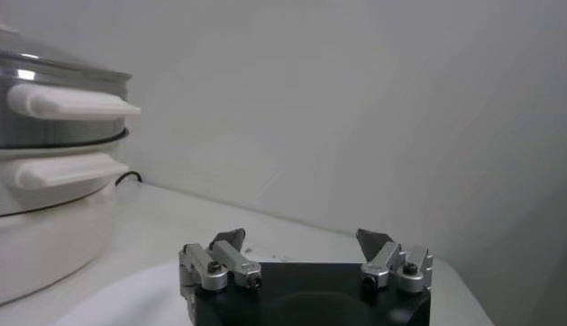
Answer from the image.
**Question:** What depth does the camera see the surface at <420, 68> at?
Options: 18.9 inches | 30.3 inches
**Answer:** 18.9 inches

**Question:** If you measured straight from the surface at <452, 76> to the surface at <401, 138> with a ruler, what would you get?
Options: 7.6 inches | 4.8 inches
**Answer:** 4.8 inches

**Question:** I want the one farther from the camera, the surface at <131, 304> or the surface at <267, 296>.
Options: the surface at <131, 304> | the surface at <267, 296>
**Answer:** the surface at <131, 304>

**Question:** Range to the surface at <115, 165>?
Options: 12.0 inches | 7.4 inches
**Answer:** 12.0 inches

**Question:** Find the depth of the surface at <452, 76>.
Options: 37.7 inches | 18.6 inches
**Answer:** 18.6 inches

**Question:** Tell me how far into the scene the surface at <68, 273> sits, measured from the camera.
Options: 12.2 inches | 7.5 inches
**Answer:** 12.2 inches

**Question:** What's the z-distance of the surface at <401, 138> from the camera?
Options: 49.8 inches | 19.9 inches | 31.5 inches | 78.8 inches
**Answer:** 19.9 inches

**Question:** How far is the surface at <131, 304> to the surface at <267, 296>?
Options: 7.6 inches | 11.0 inches
**Answer:** 7.6 inches

